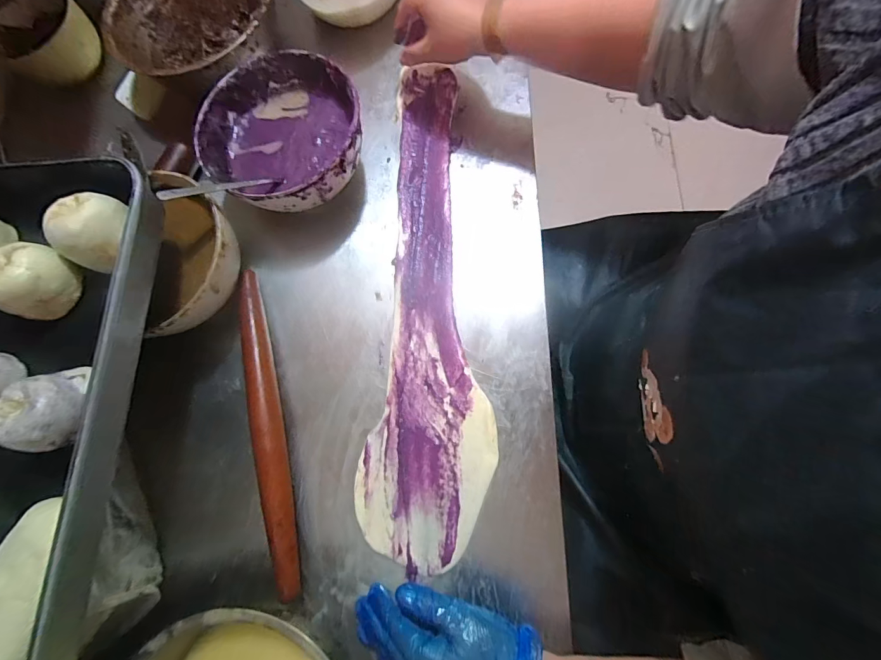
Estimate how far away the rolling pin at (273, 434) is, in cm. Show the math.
Edges: (246, 270), (290, 602)
Actual size ≈ 35.1 cm
Apparent size = √((290 − 246)² + (602 − 270)²) = 335 px
Focal length ≈ 370 px
Depth = focal length × actual size ÷ apparent size = 370 × 35.1 ÷ 335 = 38.8 cm
